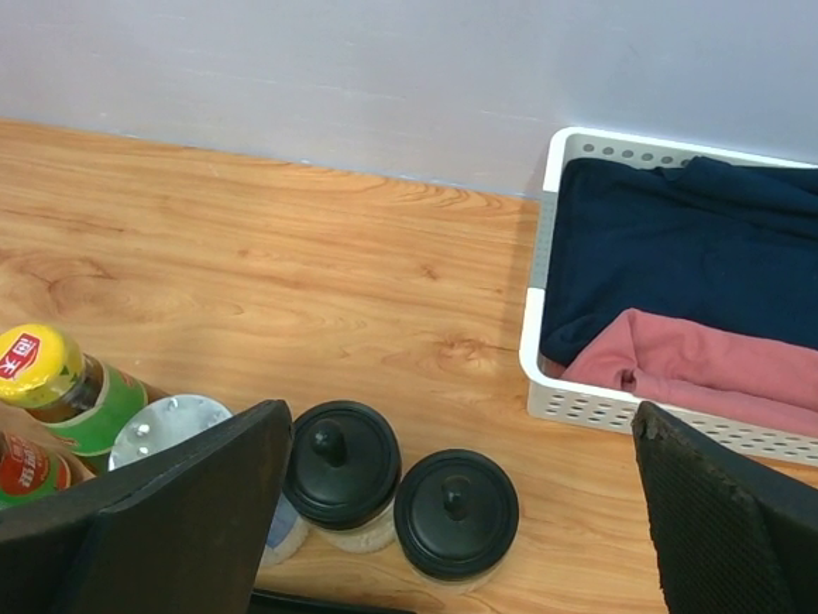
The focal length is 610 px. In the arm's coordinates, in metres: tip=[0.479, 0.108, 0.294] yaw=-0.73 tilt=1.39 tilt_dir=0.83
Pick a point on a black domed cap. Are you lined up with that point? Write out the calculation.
Black domed cap: at (346, 459)
Spot straight below the gripper: (448, 545)
Offset right in the picture: about -0.052 m
Offset up in the picture: about 0.038 m
Picture right, in the arm's axes = (cos(yaw), sin(yaw)) = (cos(-0.73), sin(-0.73)) = (0.745, -0.667)
Picture up, in the arm's axes = (-sin(yaw), cos(yaw)) = (0.667, 0.745)
Move = offset right * picture right + offset up * picture up = -0.052 * (0.745, -0.667) + 0.038 * (0.667, 0.745) = (-0.013, 0.063) m
New position = tip + move = (0.479, 0.108) + (-0.013, 0.063) = (0.466, 0.171) m
Distance to move = sqrt((-0.013)^2 + 0.063^2) = 0.064 m
Lined up (within 0.02 m)? 0.064 >= 0.02, so no
